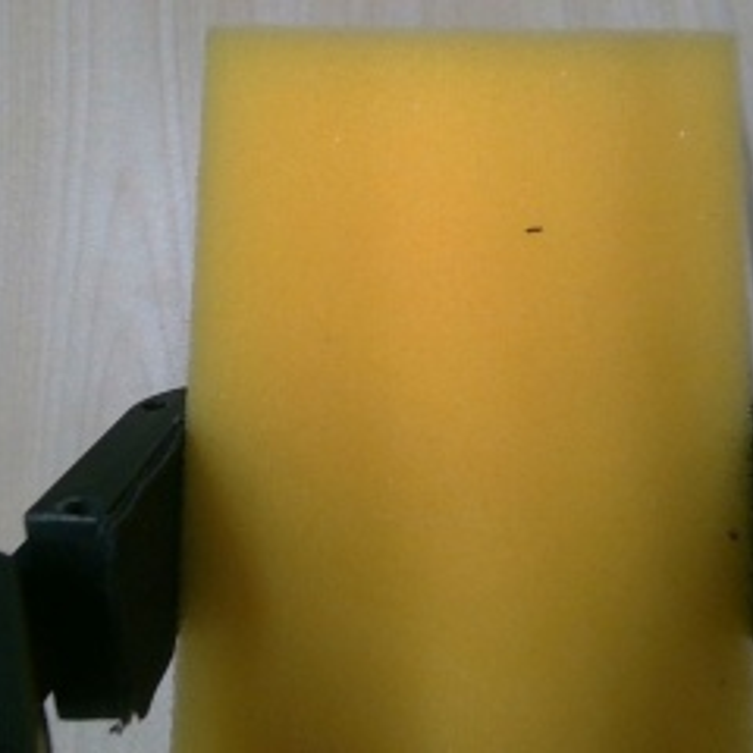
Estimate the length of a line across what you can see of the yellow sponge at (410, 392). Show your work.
True size ~ 6.7 cm
Edge pixels: (192, 392), (748, 392)
Size in pixels = 748 - 192 = 556 px
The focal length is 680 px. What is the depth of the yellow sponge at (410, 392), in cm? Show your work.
Distance from the camera = focal length * true size / size in pixels = 680 * 6.7 / 556 = 8.2 cm
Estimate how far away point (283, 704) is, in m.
0.08
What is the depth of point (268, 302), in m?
0.08
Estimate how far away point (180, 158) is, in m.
0.18
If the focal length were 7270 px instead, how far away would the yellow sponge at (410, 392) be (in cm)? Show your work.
Distance from the camera = focal length * true size / size in pixels = 7270 * 6.7 / 556 = 87.6 cm
